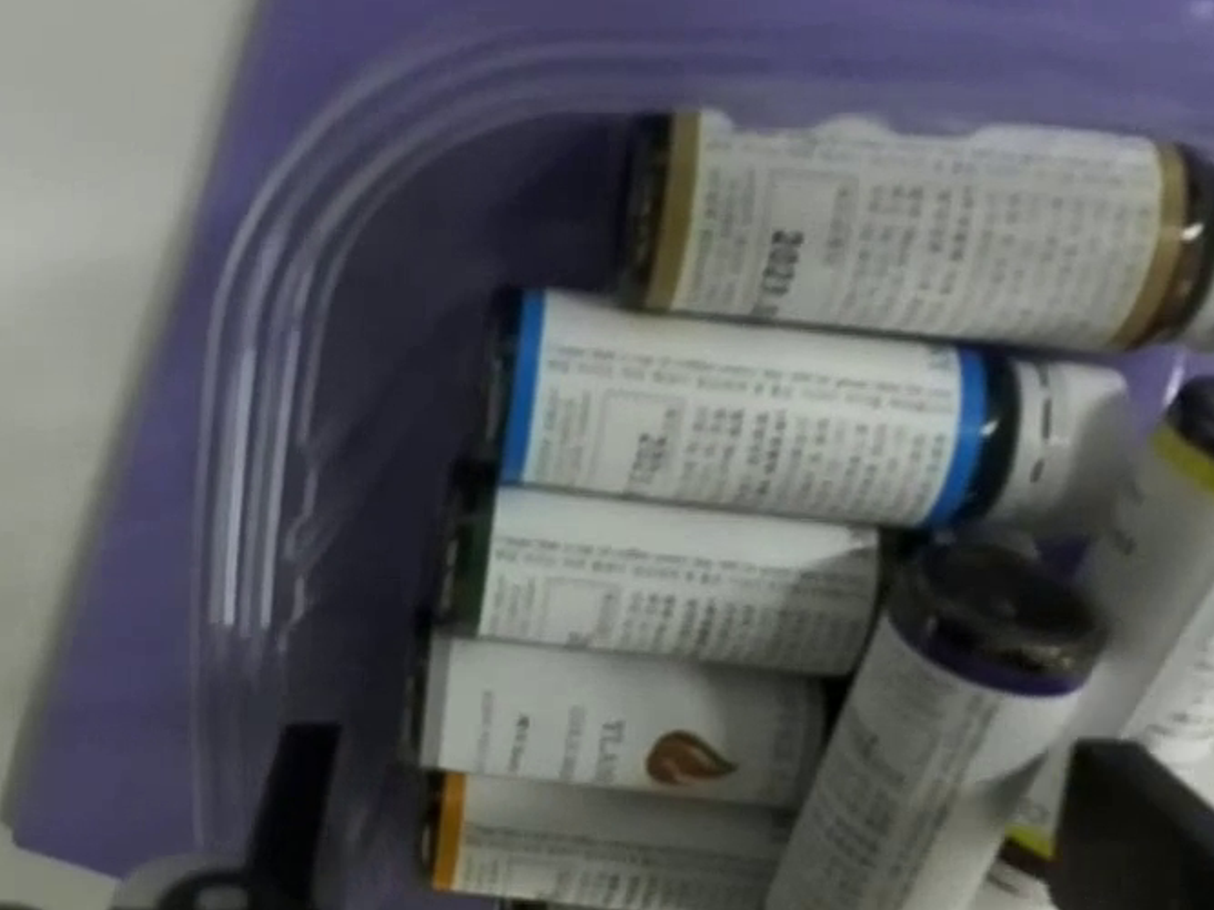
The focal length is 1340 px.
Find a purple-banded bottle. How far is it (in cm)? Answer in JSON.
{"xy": [907, 805], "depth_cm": 16.1}
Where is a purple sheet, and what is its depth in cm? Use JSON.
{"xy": [108, 770], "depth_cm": 23.2}
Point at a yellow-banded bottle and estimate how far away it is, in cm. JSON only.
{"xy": [1205, 588], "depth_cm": 14.7}
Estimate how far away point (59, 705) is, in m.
0.226
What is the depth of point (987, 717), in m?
0.151
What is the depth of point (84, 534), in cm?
20.7
